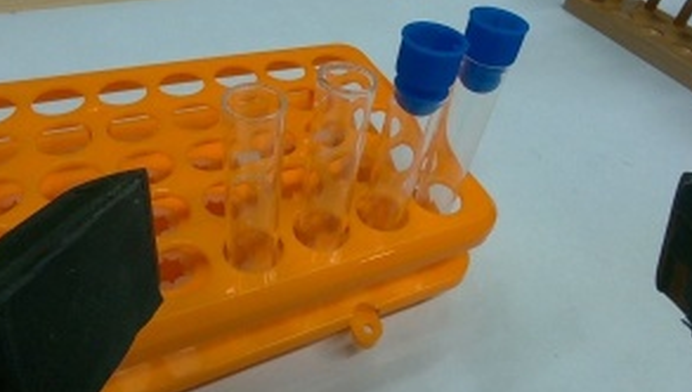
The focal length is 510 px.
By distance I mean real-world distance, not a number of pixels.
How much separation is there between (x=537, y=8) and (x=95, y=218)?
0.442 meters

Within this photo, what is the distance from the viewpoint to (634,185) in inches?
11.03

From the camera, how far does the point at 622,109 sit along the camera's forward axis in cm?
33.5

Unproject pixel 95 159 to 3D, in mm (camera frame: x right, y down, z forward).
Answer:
(-84, -12, 174)

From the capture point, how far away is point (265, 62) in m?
0.228

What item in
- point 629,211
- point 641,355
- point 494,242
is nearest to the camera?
point 641,355

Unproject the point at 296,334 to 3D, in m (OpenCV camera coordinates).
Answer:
(-0.016, 0.045, 0.171)

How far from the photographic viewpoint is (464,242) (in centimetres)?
18.0

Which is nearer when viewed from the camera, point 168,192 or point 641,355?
point 168,192

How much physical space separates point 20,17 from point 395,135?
28.7 cm

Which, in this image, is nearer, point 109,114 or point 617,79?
point 109,114

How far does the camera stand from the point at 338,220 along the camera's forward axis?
154 mm

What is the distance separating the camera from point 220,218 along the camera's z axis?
164 mm

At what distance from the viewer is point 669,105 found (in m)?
0.347

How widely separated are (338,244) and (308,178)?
0.084 ft

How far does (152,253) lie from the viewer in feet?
0.275

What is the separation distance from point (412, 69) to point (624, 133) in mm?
250
